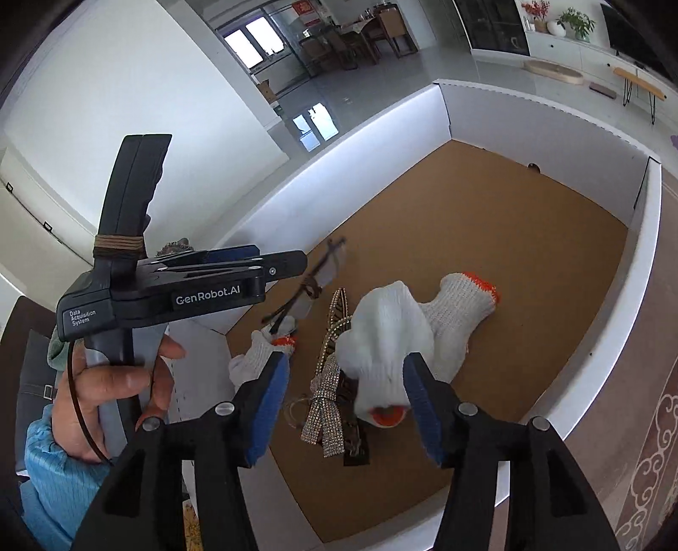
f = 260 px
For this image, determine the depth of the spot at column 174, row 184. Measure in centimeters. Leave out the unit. 144.1
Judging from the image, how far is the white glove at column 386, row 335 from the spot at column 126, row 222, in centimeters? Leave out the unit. 15.9
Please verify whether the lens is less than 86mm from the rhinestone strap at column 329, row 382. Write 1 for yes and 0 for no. 0
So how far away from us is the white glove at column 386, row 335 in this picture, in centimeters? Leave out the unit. 15.1
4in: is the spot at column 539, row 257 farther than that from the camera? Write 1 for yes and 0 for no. 1
